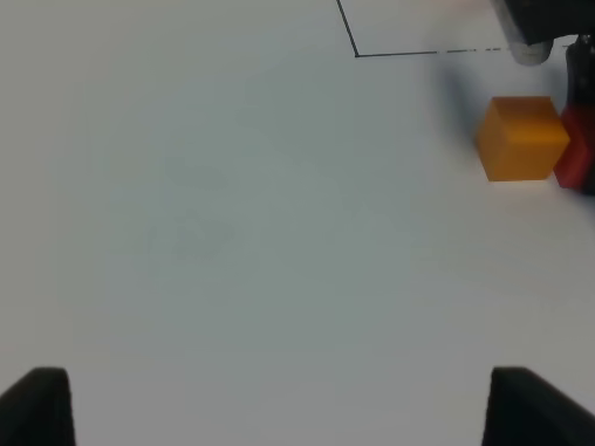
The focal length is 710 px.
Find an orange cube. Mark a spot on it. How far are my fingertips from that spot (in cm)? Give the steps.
Where the fingertips would meet: at (286, 390), depth: about 12.4 cm
Orange cube: at (521, 139), depth: about 45.5 cm
Ahead = object depth - fingertip depth = 45.5 - 12.4 = 33.1 cm
Right of the fingertips: about 15.9 cm
Down from the fingertips: about -8.0 cm
Distance = sqrt(ahead^2 + right^2 + down^2) = sqrt(33.1^2 + 15.9^2 + (-8.0)^2) = 37.6 cm
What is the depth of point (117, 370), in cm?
37.7
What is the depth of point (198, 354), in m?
0.388
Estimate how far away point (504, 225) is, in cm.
46.1
